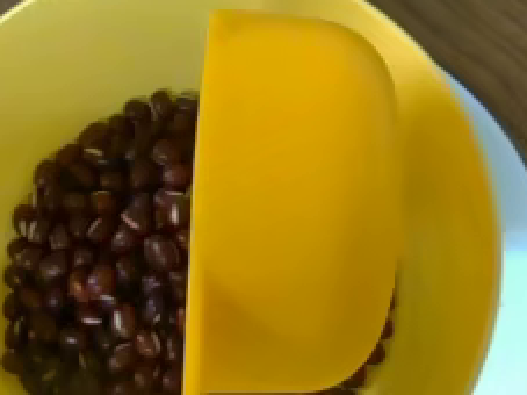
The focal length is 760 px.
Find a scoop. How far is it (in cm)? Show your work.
Position in the image: (293, 240)
Endpoints: (286, 394), (308, 18)
Span in pixels = sqrt((308 - 286)**2 + (394 - 18)**2) = 377 px
Real span ~ 5.7 cm
Distance = focal length * real span / span in pixels = 760 * 5.7 / 377 = 11.5 cm
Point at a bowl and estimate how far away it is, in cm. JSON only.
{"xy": [98, 42], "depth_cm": 17.1}
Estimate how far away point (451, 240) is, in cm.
14.5
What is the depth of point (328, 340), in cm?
10.8
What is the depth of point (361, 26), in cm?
14.8
